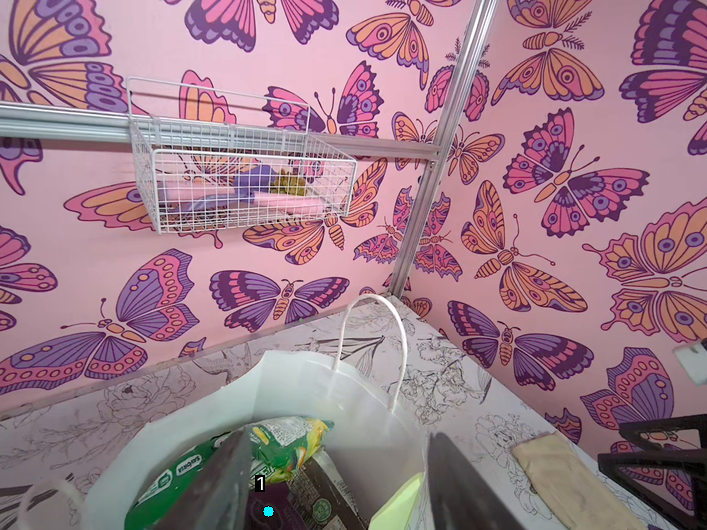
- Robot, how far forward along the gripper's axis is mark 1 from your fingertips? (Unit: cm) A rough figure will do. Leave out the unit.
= 12
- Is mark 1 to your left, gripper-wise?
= Yes
